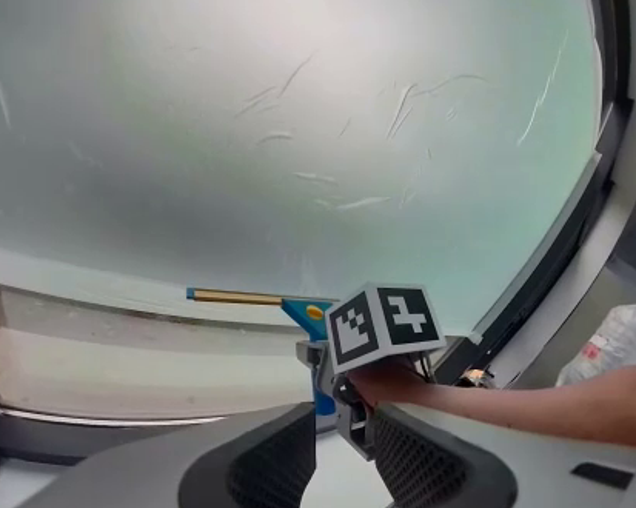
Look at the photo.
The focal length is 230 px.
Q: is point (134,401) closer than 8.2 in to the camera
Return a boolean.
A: False
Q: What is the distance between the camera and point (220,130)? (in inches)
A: 8.5 in.
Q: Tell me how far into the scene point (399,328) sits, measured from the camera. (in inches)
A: 6.7 in.
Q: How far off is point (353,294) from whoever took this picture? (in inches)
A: 7.9 in.
